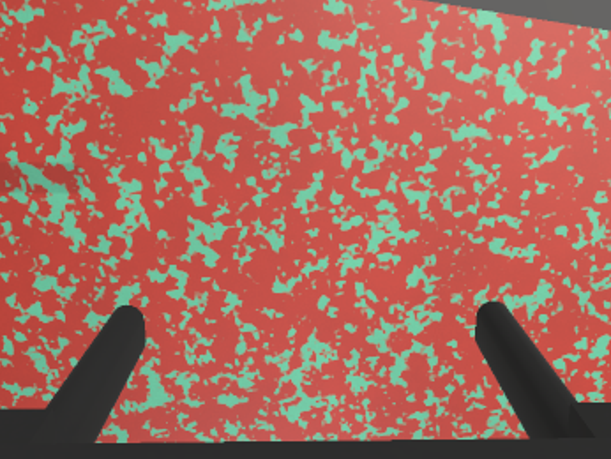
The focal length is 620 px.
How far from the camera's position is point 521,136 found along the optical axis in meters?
0.222

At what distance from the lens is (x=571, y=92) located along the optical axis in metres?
0.217

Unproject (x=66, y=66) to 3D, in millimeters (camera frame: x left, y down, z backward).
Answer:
(82, -56, -212)

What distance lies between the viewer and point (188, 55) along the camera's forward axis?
21.1 centimetres

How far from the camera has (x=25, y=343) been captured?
246 millimetres

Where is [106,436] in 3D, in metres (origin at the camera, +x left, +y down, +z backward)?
(0.083, 0.087, -0.261)

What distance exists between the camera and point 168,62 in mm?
212

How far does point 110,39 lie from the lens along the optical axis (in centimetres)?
20.9

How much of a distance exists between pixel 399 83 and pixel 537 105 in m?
0.050

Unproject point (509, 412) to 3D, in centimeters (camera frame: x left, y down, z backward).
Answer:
(-8.5, 7.6, -25.9)

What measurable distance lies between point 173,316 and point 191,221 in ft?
0.132

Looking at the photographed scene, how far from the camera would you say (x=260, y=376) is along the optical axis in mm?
252

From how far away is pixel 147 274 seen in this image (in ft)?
0.778

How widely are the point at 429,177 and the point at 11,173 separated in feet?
0.498

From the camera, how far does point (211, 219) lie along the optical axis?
0.230 meters

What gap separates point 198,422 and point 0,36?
16.5 centimetres
